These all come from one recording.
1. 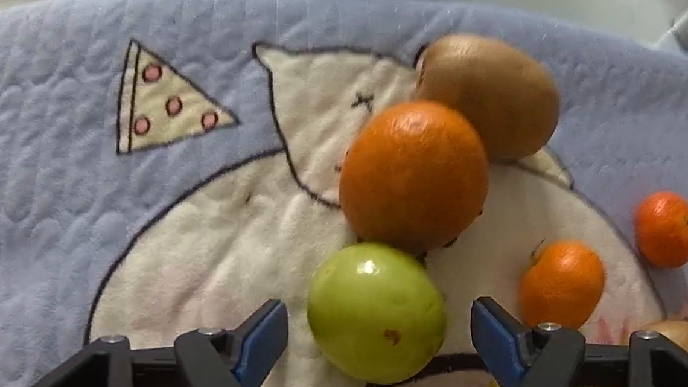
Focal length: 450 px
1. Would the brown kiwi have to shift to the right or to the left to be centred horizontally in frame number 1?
Left
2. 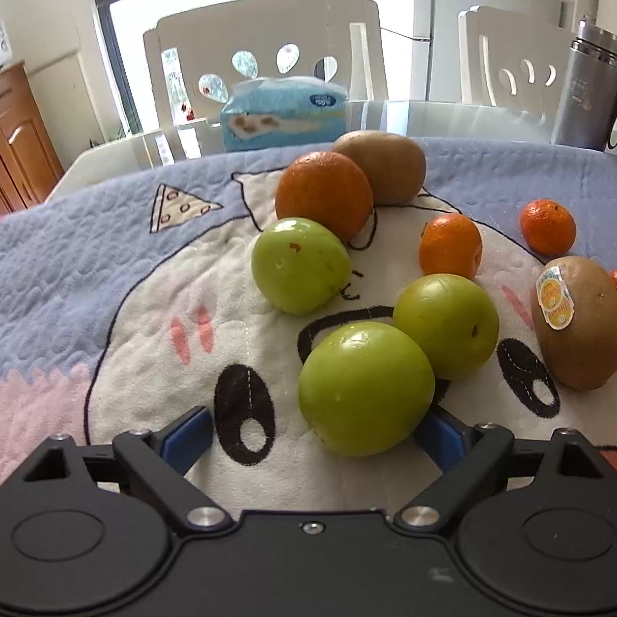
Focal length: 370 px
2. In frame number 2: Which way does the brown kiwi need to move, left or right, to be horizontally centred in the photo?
Left
